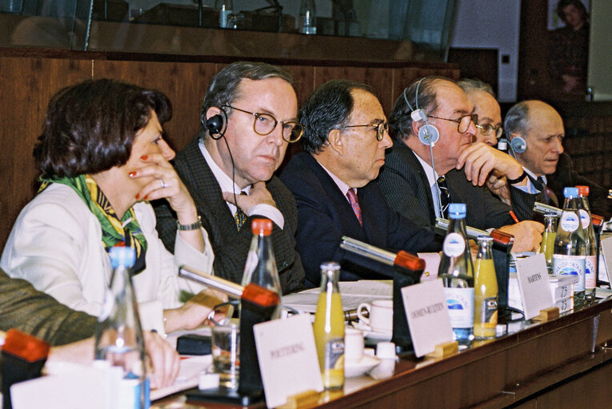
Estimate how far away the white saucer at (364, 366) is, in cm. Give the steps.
Opposite edges: (344, 371), (379, 360)
Real size ≈ 6.2 cm
Size in pixels = √((379 - 344)² + (371 - 360)²) = 37 px
Focal length ≈ 1670 px
Depth = focal length × real size / size in pixels = 1670 × 6.2 / 37 = 279.8 cm
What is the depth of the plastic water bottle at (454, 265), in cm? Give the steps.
Opposite edges: (458, 203), (458, 341)
Real size ≈ 24.9 cm
Size in pixels = 341 - 203 = 138 px
Depth = focal length × real size / size in pixels = 1670 × 24.9 / 138 = 301.3 cm
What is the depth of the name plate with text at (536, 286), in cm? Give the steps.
Opposite edges: (527, 256), (537, 316)
Real size ≈ 11.6 cm
Size in pixels = √((537 - 527)² + (316 - 256)²) = 61 px
Depth = focal length × real size / size in pixels = 1670 × 11.6 / 61 = 317.6 cm
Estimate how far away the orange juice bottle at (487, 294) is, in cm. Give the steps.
Opposite edges: (486, 236), (485, 339)
Real size ≈ 19.0 cm
Size in pixels = √((486 - 485)² + (339 - 236)²) = 103 px
Depth = focal length × real size / size in pixels = 1670 × 19.0 / 103 = 308.1 cm
